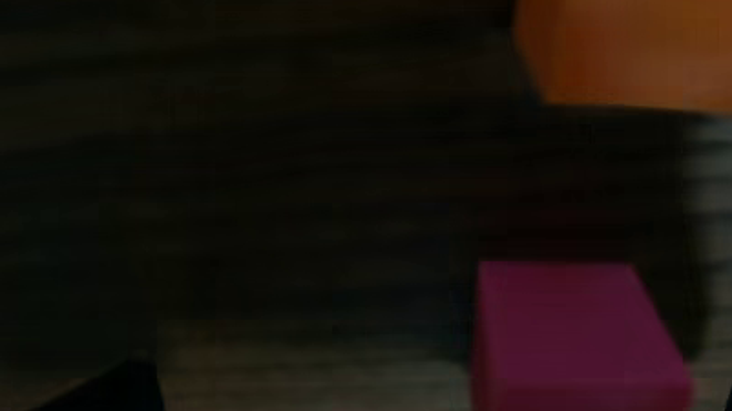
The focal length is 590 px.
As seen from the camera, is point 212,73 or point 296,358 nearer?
point 212,73

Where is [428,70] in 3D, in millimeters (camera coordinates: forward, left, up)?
(82, -9, 19)

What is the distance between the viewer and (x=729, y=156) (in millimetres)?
83

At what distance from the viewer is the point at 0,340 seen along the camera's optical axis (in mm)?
113

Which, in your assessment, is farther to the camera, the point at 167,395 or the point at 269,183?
the point at 167,395

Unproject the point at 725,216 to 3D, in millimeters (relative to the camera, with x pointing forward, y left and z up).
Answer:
(88, -57, -2)

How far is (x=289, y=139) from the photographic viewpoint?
0.09m

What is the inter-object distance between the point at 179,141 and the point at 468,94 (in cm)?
4.3

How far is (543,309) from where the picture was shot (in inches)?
3.32

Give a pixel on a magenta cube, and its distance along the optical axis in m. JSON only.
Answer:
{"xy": [575, 382], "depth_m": 0.071}

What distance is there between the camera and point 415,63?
82 mm

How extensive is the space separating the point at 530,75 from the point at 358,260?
40 mm

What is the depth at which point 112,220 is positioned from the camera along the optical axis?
0.323 feet

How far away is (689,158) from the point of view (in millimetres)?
84

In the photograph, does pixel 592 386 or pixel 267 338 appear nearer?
pixel 592 386

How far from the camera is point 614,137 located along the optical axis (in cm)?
8.4

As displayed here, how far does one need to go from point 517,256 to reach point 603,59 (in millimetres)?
48

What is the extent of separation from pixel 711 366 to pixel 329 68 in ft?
0.28
